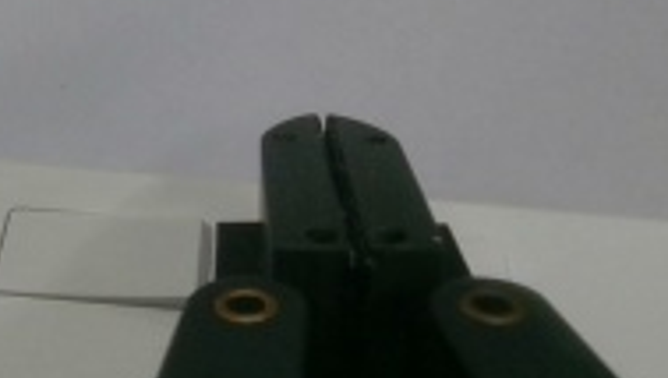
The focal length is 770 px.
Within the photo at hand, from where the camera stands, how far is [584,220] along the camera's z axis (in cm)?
12.8

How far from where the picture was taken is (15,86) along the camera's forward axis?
15.0 centimetres

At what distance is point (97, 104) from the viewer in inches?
5.97

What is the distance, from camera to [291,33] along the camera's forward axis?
0.17 m

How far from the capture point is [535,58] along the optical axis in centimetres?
18.4

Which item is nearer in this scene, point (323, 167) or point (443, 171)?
point (323, 167)

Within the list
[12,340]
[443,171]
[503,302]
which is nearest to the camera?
[503,302]

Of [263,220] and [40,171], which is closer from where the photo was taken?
[263,220]

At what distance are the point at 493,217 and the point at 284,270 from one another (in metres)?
0.06

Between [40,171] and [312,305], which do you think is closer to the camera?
[312,305]

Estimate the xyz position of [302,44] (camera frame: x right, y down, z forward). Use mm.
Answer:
(-8, -33, 172)

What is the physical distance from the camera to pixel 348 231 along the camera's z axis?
83mm

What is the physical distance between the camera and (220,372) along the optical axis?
62mm

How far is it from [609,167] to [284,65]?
7.2cm

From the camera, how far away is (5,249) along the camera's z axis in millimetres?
103

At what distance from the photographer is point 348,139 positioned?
0.10m

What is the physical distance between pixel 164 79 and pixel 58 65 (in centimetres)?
2.3

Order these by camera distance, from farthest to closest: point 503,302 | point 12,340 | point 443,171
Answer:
point 443,171
point 12,340
point 503,302

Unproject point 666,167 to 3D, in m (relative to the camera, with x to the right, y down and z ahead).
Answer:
(0.069, -0.005, 0.171)

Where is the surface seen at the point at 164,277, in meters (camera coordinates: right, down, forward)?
(-0.024, 0.012, 0.105)

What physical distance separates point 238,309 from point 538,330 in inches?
1.04

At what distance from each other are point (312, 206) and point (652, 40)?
0.463 feet
